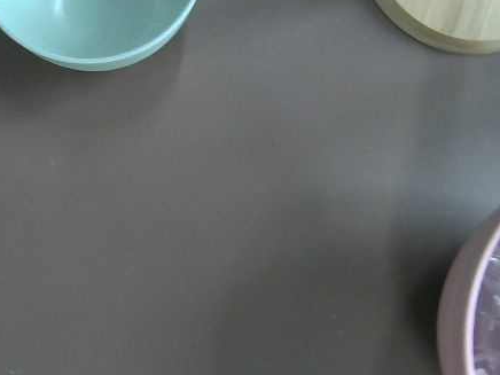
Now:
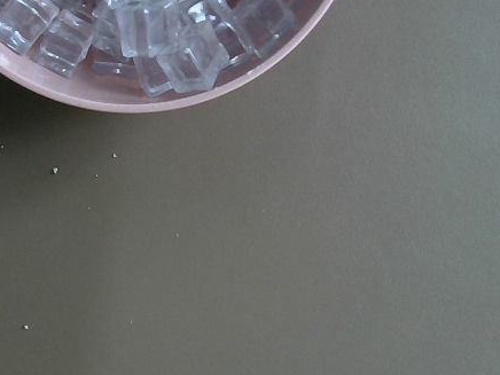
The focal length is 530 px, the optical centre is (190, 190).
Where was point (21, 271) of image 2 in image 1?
out of view
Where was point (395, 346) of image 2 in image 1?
out of view
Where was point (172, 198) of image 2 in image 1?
out of view
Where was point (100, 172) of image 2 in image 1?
out of view
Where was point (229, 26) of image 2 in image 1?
out of view
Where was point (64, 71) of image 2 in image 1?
out of view
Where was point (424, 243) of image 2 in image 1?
out of view
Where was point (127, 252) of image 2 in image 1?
out of view
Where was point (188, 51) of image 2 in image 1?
out of view
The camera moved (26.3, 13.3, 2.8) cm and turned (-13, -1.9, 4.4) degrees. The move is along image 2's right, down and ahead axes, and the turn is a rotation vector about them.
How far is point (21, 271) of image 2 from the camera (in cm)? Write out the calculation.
In image 1: out of view, so can't triangulate
Depth by eye ≈ 33.1 cm
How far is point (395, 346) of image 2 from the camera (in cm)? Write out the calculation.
In image 1: out of view, so can't triangulate
Depth by eye ≈ 33.1 cm
